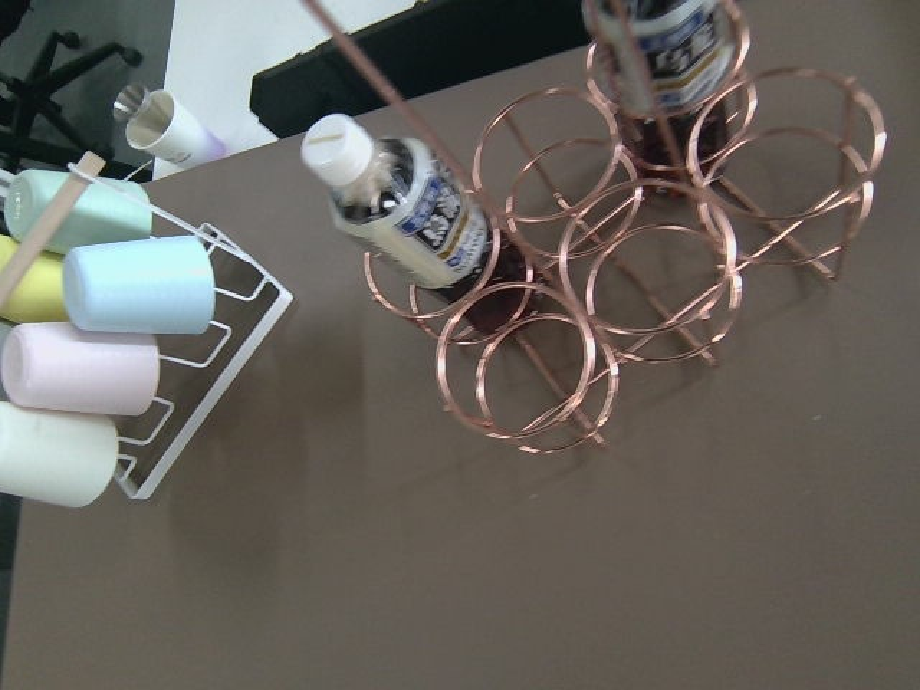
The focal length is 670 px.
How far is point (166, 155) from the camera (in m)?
0.808
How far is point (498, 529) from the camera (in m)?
0.454
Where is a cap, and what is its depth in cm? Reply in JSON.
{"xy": [337, 150], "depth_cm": 30.8}
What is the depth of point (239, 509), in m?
0.544
